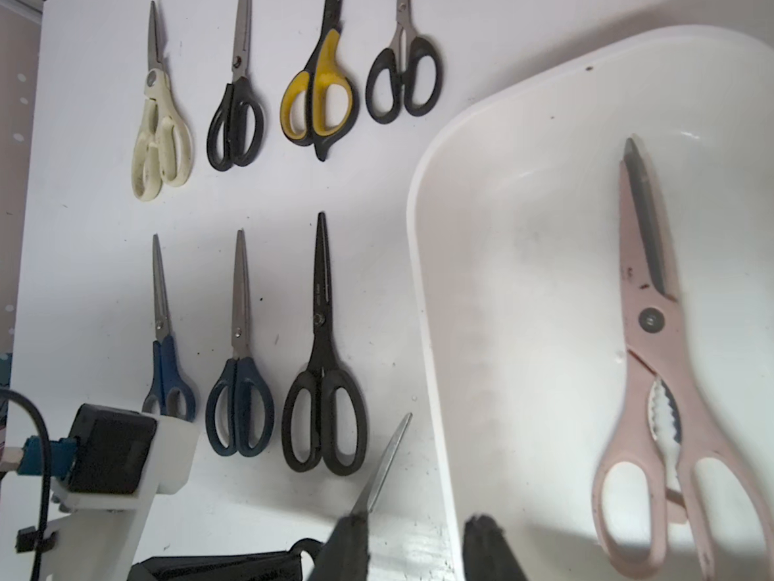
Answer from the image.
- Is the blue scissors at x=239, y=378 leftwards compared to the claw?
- yep
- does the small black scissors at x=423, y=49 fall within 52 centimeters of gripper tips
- yep
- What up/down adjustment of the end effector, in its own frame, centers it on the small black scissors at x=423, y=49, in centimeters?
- It's 8.8 centimeters up in the gripper's frame.
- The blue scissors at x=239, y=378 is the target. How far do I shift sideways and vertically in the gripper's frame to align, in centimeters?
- Move the gripper 12.8 centimeters left and 12.1 centimeters down.
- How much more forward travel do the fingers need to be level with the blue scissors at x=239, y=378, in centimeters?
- Still 20.9 centimeters.
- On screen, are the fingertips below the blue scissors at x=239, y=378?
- Yep.
